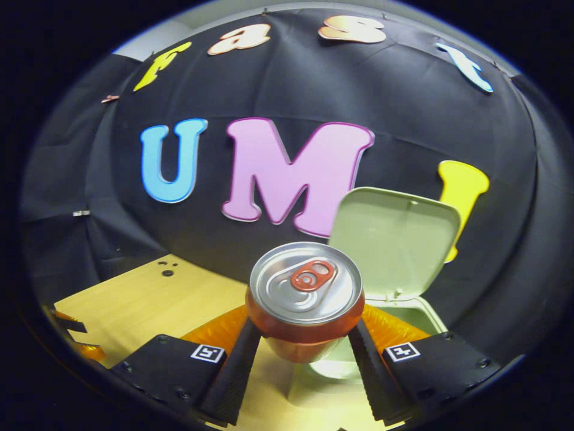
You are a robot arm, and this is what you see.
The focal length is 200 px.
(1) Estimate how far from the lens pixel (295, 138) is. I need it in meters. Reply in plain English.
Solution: Pixel (295, 138) sits 0.398 m from the camera.
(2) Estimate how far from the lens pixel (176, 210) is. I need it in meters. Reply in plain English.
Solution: Pixel (176, 210) sits 0.586 m from the camera.
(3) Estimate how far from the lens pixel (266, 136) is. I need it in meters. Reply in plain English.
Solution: Pixel (266, 136) sits 0.410 m from the camera.
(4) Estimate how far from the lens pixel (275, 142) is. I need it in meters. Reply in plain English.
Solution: Pixel (275, 142) sits 0.410 m from the camera.
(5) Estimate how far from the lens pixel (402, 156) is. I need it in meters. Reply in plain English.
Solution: Pixel (402, 156) sits 0.344 m from the camera.
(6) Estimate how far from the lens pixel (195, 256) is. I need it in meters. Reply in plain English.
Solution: Pixel (195, 256) sits 0.707 m from the camera.
